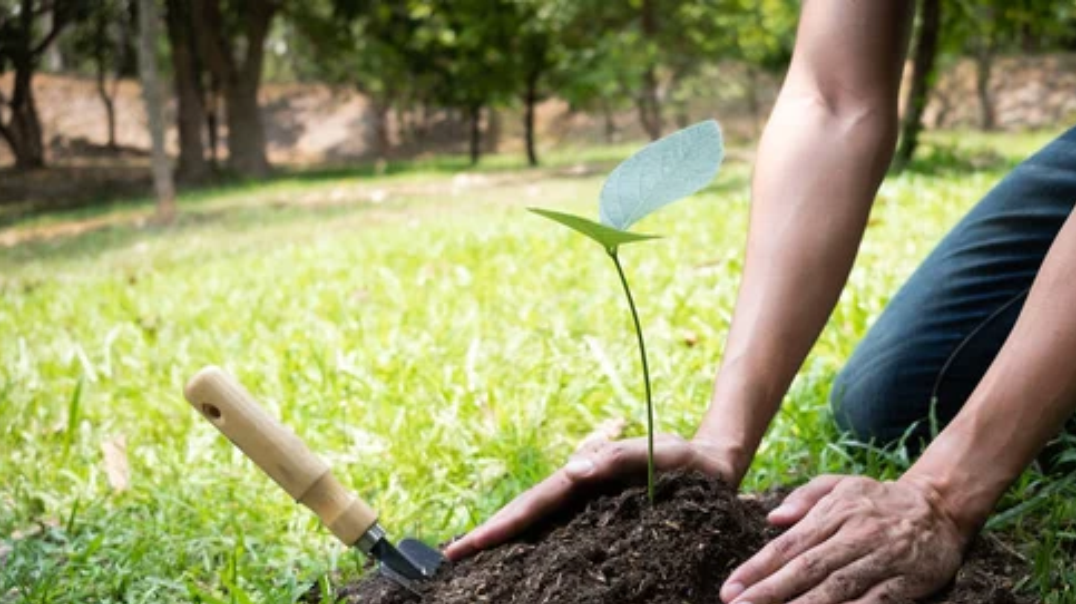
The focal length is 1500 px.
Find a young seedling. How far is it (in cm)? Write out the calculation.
Position in the image: (640, 201)
Endpoints: (649, 500), (662, 139)
Apparent size = √((662 - 649)² + (500 - 139)²) = 361 px
Actual size ≈ 21.6 cm
Depth = focal length × actual size / apparent size = 1500 × 21.6 / 361 = 89.8 cm
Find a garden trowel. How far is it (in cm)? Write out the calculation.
Position in the image: (304, 475)
Endpoints: (192, 377), (428, 578)
Apparent size = √((428 - 192)² + (578 - 377)²) = 310 px
Actual size ≈ 19.7 cm
Depth = focal length × actual size / apparent size = 1500 × 19.7 / 310 = 95.3 cm
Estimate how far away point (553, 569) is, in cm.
98.1
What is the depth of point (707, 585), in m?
0.980
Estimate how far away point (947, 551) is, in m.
0.971
